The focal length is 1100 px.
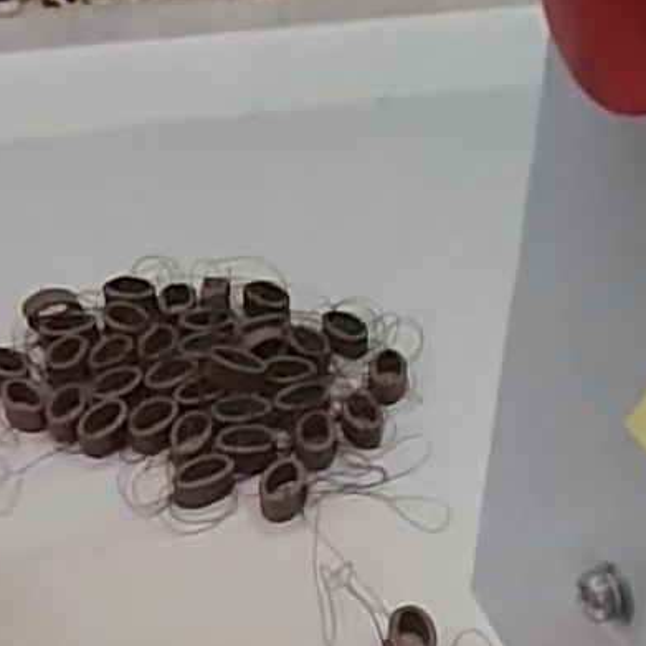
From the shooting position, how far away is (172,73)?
67.6cm

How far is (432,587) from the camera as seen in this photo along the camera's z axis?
0.35m

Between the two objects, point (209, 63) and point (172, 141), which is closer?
point (172, 141)

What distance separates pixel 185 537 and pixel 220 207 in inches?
12.79

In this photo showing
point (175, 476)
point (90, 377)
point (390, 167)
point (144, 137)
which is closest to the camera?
point (175, 476)

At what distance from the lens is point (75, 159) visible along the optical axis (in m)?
0.58

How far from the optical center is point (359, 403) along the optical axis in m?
0.40

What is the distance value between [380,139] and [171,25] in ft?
0.47

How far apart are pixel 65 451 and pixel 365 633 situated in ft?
0.43

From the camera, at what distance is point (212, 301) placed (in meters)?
0.43

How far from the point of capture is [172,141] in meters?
0.59

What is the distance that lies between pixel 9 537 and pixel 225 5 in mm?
406

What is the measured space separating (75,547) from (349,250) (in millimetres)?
381

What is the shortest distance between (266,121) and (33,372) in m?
0.24

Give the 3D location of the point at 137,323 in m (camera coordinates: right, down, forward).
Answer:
(-0.070, 0.001, 0.419)

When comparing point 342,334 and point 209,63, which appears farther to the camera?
point 209,63

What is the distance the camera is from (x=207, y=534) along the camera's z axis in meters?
0.34

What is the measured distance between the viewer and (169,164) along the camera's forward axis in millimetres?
599

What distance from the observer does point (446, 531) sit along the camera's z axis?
0.35 m

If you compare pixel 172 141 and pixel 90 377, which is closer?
pixel 90 377

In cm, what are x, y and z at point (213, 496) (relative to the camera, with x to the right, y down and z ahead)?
(-3.6, 5.7, 35.7)

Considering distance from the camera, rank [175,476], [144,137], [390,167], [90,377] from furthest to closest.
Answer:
[390,167] → [144,137] → [90,377] → [175,476]

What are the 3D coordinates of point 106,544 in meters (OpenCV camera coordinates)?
(-0.067, 0.068, 0.335)
